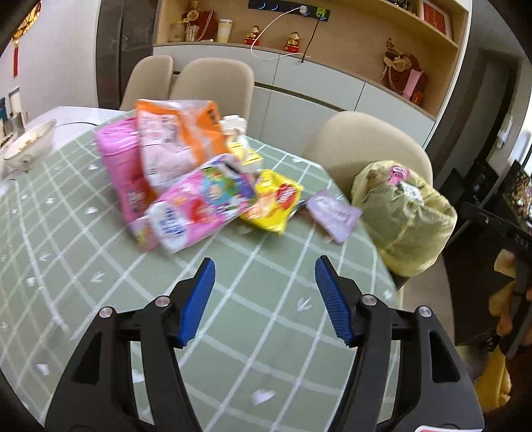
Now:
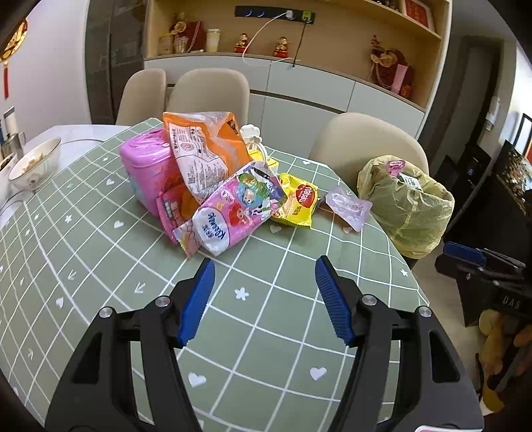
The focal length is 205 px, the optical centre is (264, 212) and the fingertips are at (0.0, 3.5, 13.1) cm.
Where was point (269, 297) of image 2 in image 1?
[224, 305]
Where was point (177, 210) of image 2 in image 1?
[144, 201]
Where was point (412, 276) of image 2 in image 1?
[397, 296]
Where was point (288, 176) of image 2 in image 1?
[272, 173]
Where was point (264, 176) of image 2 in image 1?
[235, 172]
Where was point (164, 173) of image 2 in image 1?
[132, 162]
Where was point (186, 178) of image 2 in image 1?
[147, 168]
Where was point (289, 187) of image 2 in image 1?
[270, 186]
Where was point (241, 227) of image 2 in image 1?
[201, 226]
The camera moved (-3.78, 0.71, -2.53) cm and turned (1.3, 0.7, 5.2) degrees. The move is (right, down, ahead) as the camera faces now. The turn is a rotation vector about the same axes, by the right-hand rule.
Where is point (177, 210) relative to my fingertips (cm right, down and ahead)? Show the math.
Match in image 1: (144, 201)
Lens distortion: too large to triangulate
Depth ≈ 22.9 cm
Right of the camera ≈ -10.3 cm
Down from the camera ≈ -0.2 cm
From the fingertips = (right, down, depth) − fingertips = (-10.3, -0.2, 22.9) − (0.0, 3.5, 13.1) = (-10.3, -3.7, 9.8) cm
Between the fingers? no
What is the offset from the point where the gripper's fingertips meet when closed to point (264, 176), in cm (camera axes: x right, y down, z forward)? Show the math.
Match in image 1: (235, 172)
Lens distortion: small
Corrected for the turn = (235, 172) rotated by (-1.3, -0.7, -5.2) degrees = (229, 180)
Shift in x = 229 − 264 = -35 px
Pixels from centre = 229 − 264 = -35 px
Depth = (focal length × move right − pixels from centre × move ahead) / shift = (205 × (-3.78) − (-35) × (-2.53)) / (-35) = (-774.9 − 88.55) / (-35) = -863.45 / (-35) = 24.7 cm
Right of the camera = (x − centre x) × depth / focal length = (264 − 264) × 24.7 / 205 = 0.0 cm
Down from the camera = (y − centre y) × depth / focal length = (176 − 212) × 24.7 / 205 = -4.3 cm
From the fingertips = (right, down, depth) − fingertips = (0.0, -4.3, 24.7) − (0.0, 3.5, 13.1) = (0.0, -7.8, 11.6) cm
Between the fingers? no
